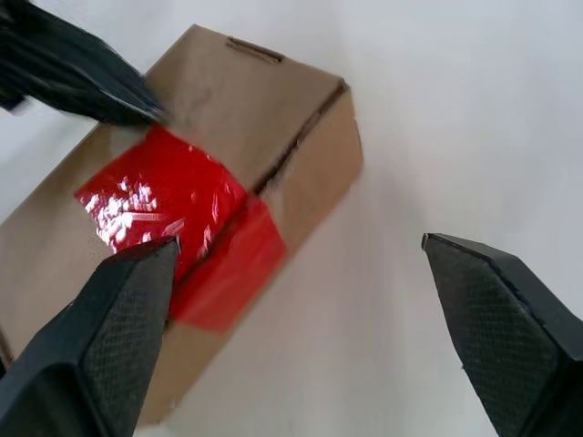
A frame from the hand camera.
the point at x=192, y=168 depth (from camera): 12.7 cm
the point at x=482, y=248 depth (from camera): 8.0 cm
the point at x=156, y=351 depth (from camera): 8.3 cm
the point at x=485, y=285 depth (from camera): 7.2 cm
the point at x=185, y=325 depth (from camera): 12.0 cm
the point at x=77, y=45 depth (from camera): 13.5 cm
